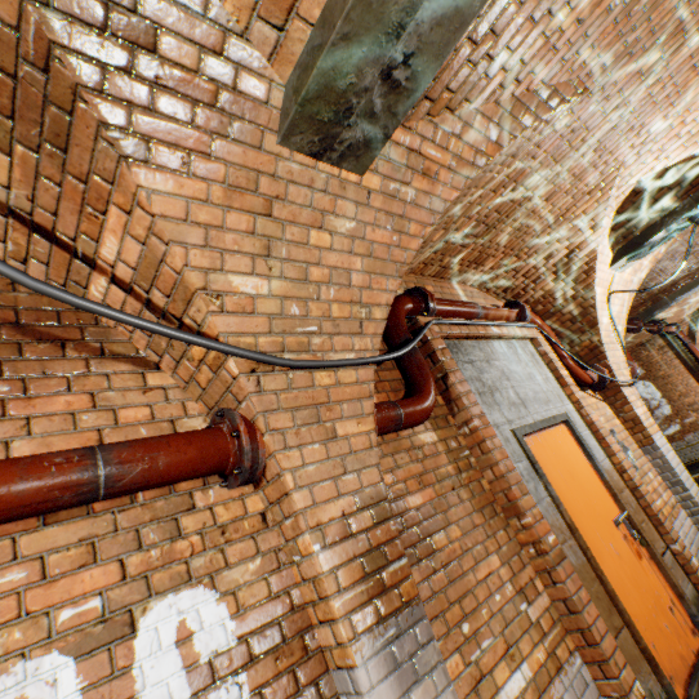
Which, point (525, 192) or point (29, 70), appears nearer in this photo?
point (29, 70)

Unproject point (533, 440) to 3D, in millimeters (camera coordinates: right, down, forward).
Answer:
(1707, 847, 3811)

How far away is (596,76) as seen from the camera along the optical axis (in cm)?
302

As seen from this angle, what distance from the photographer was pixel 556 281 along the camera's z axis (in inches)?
206

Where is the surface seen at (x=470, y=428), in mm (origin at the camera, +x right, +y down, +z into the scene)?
(958, 632, 3261)

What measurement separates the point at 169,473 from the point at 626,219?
5.44 m

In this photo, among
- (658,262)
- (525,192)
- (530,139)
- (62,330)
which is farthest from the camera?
(658,262)

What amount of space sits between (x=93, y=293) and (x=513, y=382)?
3.70 meters

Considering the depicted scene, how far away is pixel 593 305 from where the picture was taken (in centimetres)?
532

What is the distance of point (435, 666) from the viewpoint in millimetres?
1850

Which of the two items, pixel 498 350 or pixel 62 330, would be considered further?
pixel 498 350

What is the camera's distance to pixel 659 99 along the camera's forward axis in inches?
139

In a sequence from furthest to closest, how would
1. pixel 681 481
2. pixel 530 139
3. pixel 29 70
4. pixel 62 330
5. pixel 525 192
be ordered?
1. pixel 681 481
2. pixel 525 192
3. pixel 530 139
4. pixel 62 330
5. pixel 29 70

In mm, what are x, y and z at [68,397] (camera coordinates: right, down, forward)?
(-1227, 213, 1806)

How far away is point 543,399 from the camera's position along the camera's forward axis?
438cm

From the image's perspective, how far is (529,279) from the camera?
5229 mm

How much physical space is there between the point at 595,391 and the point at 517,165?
142 inches

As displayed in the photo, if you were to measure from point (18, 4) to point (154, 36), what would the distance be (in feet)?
1.26

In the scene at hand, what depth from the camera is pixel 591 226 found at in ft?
15.3

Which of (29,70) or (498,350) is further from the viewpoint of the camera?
(498,350)

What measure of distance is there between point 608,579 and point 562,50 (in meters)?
3.83

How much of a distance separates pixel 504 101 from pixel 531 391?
276 centimetres

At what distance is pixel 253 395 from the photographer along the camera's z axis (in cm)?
189
